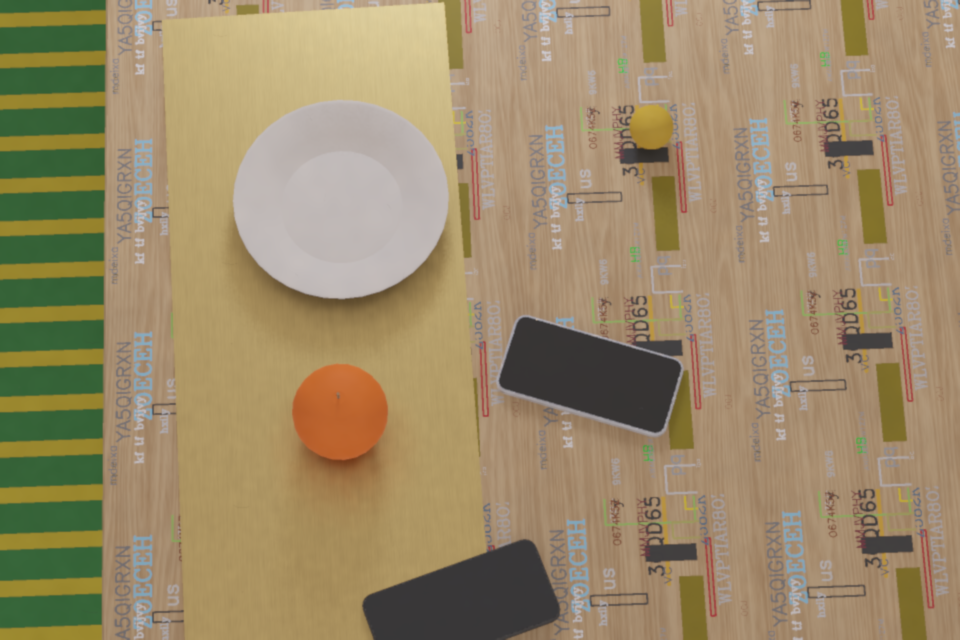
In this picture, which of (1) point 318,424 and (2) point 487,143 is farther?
(2) point 487,143

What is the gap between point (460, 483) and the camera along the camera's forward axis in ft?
7.778

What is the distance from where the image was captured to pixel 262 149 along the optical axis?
2.456m

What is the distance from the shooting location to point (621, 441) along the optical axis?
2.387 m

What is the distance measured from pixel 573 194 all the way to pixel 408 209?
0.490ft

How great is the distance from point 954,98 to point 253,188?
0.643 meters

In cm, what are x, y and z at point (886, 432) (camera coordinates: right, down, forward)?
(35.4, 9.8, 239.2)

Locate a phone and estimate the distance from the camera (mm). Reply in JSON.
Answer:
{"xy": [590, 376], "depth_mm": 2399}

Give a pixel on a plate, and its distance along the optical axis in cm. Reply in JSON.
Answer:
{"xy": [340, 199], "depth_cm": 245.8}

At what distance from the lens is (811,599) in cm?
233.9

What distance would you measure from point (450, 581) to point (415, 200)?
1.155 feet

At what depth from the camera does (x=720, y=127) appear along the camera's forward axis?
249.2 centimetres

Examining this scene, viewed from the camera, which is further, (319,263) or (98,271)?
(98,271)

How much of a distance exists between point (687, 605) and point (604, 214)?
36.6cm

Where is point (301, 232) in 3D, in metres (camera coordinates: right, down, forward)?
(-0.159, -0.078, 2.446)

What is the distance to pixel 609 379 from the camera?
2.398 meters

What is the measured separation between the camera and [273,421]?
2389mm

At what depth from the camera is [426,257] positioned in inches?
95.17

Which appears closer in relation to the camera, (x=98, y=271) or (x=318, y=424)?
(x=318, y=424)
